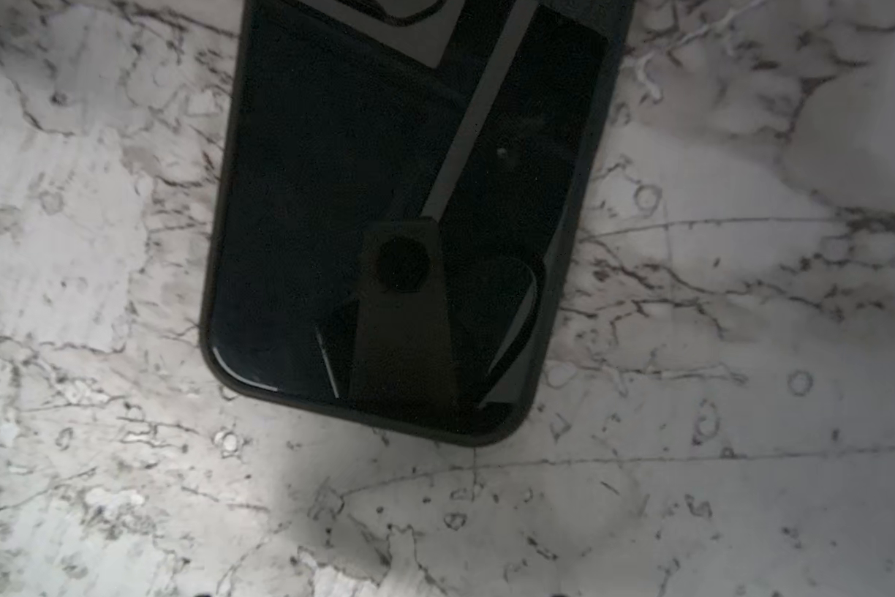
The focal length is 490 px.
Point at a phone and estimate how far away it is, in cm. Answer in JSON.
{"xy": [429, 55], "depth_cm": 10.3}
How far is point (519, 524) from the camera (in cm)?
11.8
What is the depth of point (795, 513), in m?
0.116
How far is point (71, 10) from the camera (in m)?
0.107
